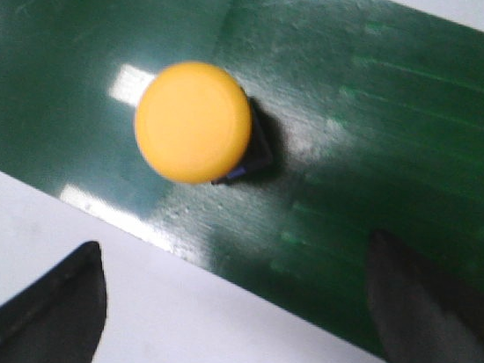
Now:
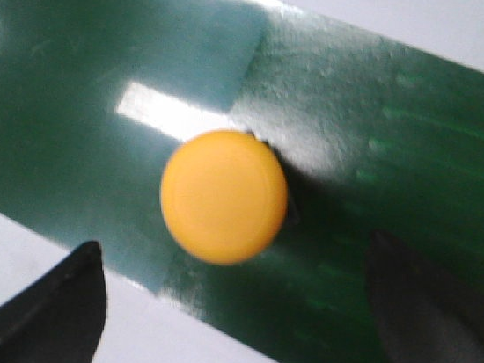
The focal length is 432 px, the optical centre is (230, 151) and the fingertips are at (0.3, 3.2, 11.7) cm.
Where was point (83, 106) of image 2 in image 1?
[67, 63]
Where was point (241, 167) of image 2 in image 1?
[208, 95]
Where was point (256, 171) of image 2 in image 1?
[221, 99]
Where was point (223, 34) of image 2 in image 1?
out of view
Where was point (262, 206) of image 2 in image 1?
[227, 131]
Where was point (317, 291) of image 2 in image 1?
[291, 228]
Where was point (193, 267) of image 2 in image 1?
[174, 210]
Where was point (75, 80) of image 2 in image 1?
[58, 37]
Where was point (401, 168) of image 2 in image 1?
[368, 112]
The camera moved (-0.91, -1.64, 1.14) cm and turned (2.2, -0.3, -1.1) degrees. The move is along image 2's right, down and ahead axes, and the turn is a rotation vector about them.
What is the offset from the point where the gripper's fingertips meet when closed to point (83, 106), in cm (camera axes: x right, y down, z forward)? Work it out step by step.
In image 1: (67, 63)
Lens distortion: small
With the camera's turn undone = (67, 63) rotated by (-2.2, 0.3, 1.1) degrees = (72, 77)
Shift in y = 77 - 106 = -29 px
Pixels from centre = 77 - 151 = -74 px
Depth = (focal length * move down - pixels from centre * move ahead) / shift = (432 * (-1.64) - (-74) * 1.14) / (-29) = (-708.48 - (-84.36)) / (-29) = -624.12 / (-29) = 21.5 cm
Right of the camera = (x - centre x) * depth / focal length = (83 - 230) * 21.5 / 432 = -7.3 cm
Down from the camera = (y - centre y) * depth / focal length = (106 - 151) * 21.5 / 432 = -2.2 cm
From the fingertips = (right, down, depth) - fingertips = (-7.3, -2.2, 21.5) - (0.3, 3.2, 11.7) = (-7.6, -5.4, 9.8) cm
Would closing now pinch that exact spot? no
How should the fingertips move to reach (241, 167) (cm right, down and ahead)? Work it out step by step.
In image 1: (208, 95)
Lens distortion: small
With the camera's turn undone = (208, 95) rotated by (-2.2, 0.3, 1.1) degrees = (211, 111)
Shift in y = 111 - 167 = -56 px
Pixels from centre = 111 - 151 = -40 px
Depth = (focal length * move down - pixels from centre * move ahead) / shift = (432 * (-1.64) - (-40) * 1.14) / (-56) = (-708.48 - (-45.6)) / (-56) = -662.88 / (-56) = 11.8 cm
Right of the camera = (x - centre x) * depth / focal length = (241 - 230) * 11.8 / 432 = 0.3 cm
Down from the camera = (y - centre y) * depth / focal length = (167 - 151) * 11.8 / 432 = 0.4 cm
From the fingertips = (right, down, depth) - fingertips = (0.3, 0.4, 11.8) - (0.3, 3.2, 11.7) = (0.0, -2.8, 0.1) cm
Would closing now pinch that exact spot? no
